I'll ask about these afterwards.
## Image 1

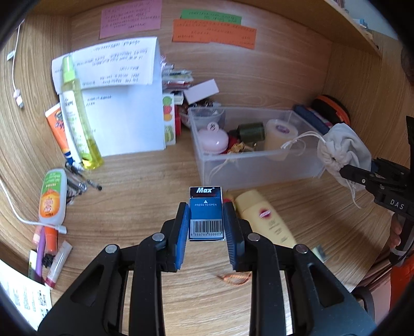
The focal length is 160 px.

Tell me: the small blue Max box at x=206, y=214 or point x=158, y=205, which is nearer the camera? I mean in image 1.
The closer one is the small blue Max box at x=206, y=214.

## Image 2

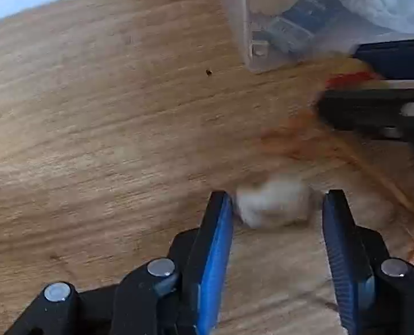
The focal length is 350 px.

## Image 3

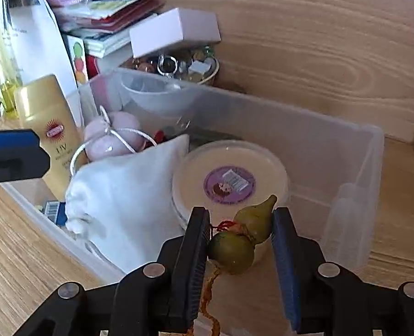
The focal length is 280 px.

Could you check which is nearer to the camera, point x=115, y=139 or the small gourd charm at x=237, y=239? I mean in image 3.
It looks like the small gourd charm at x=237, y=239 is nearer.

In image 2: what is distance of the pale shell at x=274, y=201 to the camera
Somewhere near 123 millimetres.

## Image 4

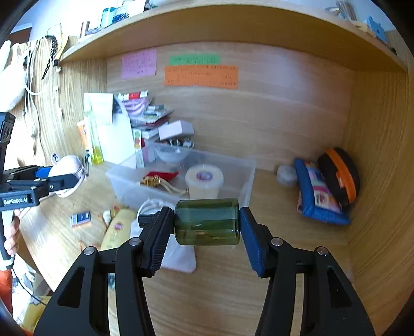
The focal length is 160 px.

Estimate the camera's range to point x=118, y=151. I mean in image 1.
The camera is 286 millimetres from point x=118, y=151.

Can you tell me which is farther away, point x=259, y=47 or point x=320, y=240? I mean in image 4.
Point x=259, y=47 is further.

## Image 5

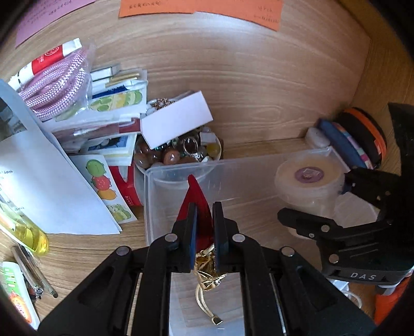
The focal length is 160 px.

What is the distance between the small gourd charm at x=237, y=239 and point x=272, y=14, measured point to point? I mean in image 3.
They're about 243 millimetres apart.

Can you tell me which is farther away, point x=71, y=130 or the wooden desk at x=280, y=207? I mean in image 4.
Point x=71, y=130, I'd say.

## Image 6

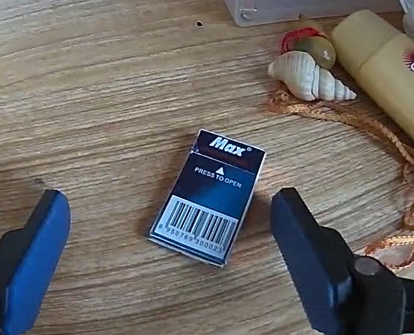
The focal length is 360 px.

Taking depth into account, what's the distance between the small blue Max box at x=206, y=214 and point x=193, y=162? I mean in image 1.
Straight line: 173 millimetres.

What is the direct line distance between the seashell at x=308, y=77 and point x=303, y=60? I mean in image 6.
8 millimetres

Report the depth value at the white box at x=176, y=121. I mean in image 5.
147 millimetres from the camera.

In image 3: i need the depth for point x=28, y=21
Its depth is about 256 millimetres.

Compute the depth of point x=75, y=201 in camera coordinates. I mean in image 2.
I'd say 141 millimetres.

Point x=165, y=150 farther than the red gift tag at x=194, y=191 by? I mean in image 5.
My estimate is 40 millimetres.

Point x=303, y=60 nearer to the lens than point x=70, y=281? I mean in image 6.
No.

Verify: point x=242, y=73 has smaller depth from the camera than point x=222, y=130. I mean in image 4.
Yes.

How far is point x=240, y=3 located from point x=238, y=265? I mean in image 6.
Around 122 millimetres.

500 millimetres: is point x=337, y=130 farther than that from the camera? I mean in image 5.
No.

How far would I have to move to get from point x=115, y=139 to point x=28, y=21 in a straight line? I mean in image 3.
I get 204 millimetres.

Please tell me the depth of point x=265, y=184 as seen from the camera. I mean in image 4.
About 379 millimetres from the camera.

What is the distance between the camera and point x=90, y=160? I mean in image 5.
Maybe 98 millimetres.

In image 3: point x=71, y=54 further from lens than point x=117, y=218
Yes.

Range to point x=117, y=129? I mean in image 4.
Point x=117, y=129 sits about 374 millimetres away.

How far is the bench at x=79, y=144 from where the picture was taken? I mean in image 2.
156 millimetres or so.

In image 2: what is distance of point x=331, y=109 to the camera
About 130 millimetres.

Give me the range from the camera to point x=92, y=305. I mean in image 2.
It's 80 millimetres away.

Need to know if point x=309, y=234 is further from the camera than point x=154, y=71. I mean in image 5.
No.

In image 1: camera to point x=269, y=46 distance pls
Around 313 millimetres.

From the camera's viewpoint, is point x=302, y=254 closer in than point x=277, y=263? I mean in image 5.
No.

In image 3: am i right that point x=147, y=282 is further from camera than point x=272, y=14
No.

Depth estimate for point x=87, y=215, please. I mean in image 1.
That's 180 millimetres.

